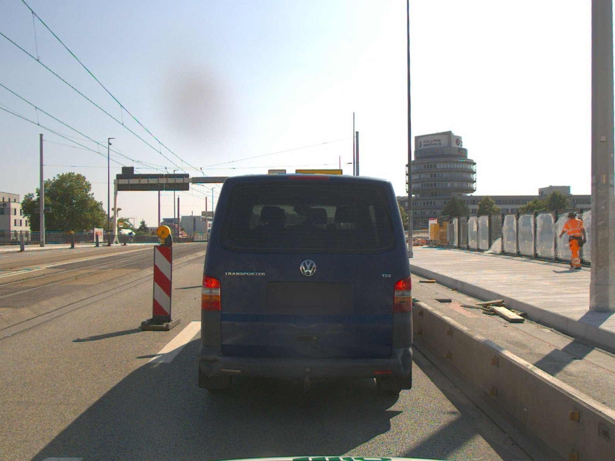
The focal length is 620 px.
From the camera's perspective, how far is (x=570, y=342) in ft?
29.4

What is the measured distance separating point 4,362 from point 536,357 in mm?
6257

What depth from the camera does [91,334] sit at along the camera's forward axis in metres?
8.77

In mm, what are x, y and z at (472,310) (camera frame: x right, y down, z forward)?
(3366, 1545, 12633)

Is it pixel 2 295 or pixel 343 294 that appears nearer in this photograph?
pixel 343 294

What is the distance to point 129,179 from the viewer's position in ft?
255

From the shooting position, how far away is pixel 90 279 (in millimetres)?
15680

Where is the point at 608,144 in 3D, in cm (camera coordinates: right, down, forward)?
(505, -138, 1038)

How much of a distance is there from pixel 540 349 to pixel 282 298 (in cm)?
450

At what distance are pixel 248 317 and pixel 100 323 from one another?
5.54 m

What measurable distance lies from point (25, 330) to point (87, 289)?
4.28m

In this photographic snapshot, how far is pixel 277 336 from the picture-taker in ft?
16.3

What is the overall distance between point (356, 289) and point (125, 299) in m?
8.96

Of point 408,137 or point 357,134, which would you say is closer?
point 408,137

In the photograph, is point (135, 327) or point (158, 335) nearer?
point (158, 335)

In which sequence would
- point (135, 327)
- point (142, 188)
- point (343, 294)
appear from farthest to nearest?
point (142, 188), point (135, 327), point (343, 294)

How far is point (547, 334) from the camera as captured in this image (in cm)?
965

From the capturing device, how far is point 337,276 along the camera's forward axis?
5004mm

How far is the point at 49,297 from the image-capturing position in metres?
11.6

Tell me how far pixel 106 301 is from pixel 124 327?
3.34m

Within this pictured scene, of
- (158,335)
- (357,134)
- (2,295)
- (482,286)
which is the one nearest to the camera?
(158,335)

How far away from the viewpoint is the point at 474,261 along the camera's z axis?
24.0 metres

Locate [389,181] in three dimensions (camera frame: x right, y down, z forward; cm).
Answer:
(69, -39, 519)
